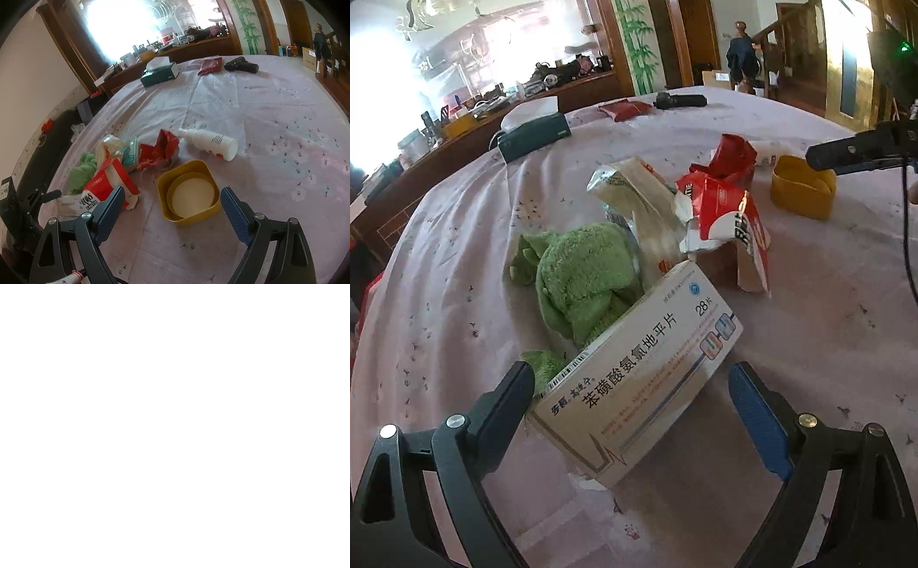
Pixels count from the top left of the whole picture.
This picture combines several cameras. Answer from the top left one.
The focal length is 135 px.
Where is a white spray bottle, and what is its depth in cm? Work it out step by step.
Location: (210, 142)
Edge pixels: (203, 150), (211, 131)
Apparent size = √((211 − 203)² + (150 − 131)²) = 21 px
Physical size ≈ 2.7 cm
Distance from the camera = focal length × physical size ÷ apparent size = 135 × 2.7 ÷ 21 = 17.4 cm
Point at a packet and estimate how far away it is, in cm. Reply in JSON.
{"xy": [104, 186], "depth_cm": 16.2}
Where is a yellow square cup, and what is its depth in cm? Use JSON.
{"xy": [189, 192], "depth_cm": 15.4}
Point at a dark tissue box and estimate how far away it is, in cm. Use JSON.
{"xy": [158, 73], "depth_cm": 45.0}
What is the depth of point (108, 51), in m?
0.961
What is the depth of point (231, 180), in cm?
14.6
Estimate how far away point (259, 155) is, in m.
0.147
